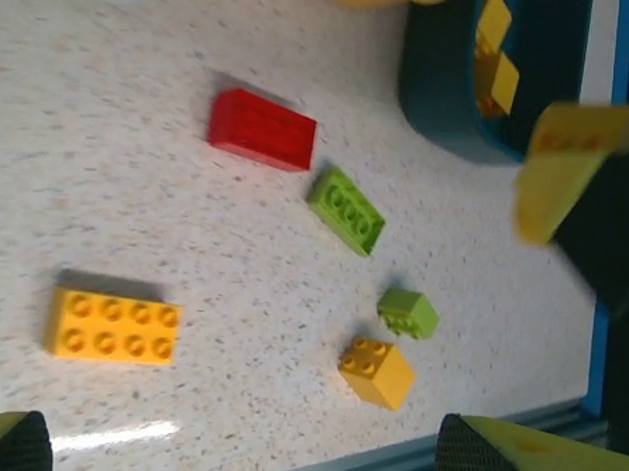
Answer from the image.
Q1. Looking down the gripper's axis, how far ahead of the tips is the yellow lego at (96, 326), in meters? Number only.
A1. 0.146

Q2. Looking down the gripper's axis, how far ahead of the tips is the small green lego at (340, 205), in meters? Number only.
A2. 0.273

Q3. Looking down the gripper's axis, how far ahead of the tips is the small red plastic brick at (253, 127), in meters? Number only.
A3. 0.236

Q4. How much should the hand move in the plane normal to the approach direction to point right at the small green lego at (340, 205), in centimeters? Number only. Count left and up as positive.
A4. -6.4, -7.4

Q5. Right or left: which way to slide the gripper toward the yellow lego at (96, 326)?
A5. left

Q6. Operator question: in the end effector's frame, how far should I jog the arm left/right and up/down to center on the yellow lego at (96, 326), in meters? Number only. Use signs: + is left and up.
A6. 0.070, -0.083

